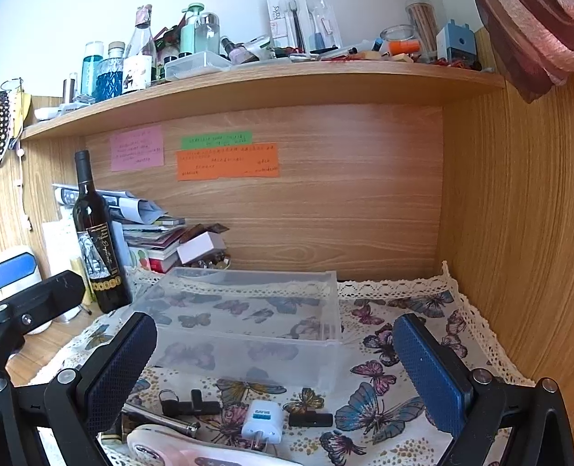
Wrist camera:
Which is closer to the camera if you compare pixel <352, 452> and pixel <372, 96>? Pixel <352, 452>.
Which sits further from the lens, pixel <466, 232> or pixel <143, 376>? Pixel <466, 232>.
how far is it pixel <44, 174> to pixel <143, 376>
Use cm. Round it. 46 centimeters.
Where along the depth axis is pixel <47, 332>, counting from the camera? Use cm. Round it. 34 centimeters.
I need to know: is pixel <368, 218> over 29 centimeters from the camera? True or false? True.
